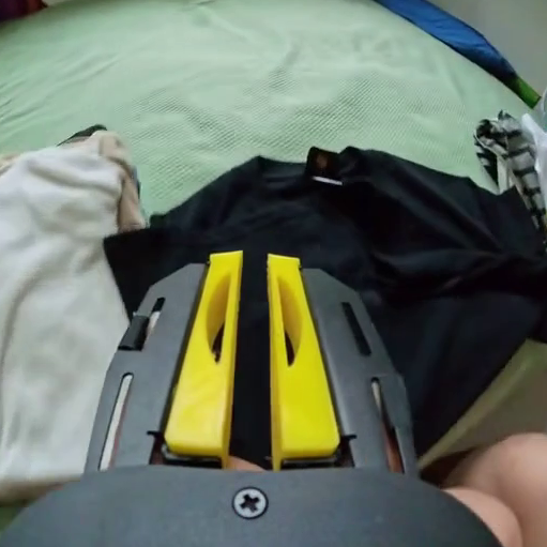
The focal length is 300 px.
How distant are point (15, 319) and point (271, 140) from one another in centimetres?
41.2

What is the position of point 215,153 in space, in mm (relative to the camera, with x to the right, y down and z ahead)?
(-83, -174, 412)

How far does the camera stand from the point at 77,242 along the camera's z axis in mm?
243

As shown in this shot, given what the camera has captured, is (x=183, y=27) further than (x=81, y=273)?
Yes

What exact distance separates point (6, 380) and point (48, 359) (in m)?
0.045

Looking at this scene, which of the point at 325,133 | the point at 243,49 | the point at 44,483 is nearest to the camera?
the point at 44,483

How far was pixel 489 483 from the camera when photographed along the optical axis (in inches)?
9.98

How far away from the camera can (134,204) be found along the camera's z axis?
0.288 m

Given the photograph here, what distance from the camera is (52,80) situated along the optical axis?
1.598 feet

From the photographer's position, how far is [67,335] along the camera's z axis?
222mm

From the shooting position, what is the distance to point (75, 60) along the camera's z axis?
0.534 m

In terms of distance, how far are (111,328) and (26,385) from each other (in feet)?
0.313

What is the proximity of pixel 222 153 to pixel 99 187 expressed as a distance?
8.04 inches

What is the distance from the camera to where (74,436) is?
0.197m

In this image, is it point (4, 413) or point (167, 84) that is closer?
point (4, 413)

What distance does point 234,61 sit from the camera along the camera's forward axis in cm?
56.6

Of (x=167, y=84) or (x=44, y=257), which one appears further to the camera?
(x=167, y=84)

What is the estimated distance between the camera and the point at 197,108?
461 millimetres

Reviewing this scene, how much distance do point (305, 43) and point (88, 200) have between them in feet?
2.427

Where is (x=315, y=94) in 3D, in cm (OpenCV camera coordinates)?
(8.5, -35.3, 53.4)

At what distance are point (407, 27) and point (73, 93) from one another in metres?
1.262

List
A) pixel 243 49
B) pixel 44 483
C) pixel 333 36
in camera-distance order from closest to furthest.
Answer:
pixel 44 483 → pixel 243 49 → pixel 333 36

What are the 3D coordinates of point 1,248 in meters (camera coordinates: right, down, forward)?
(-0.251, -0.024, 0.208)
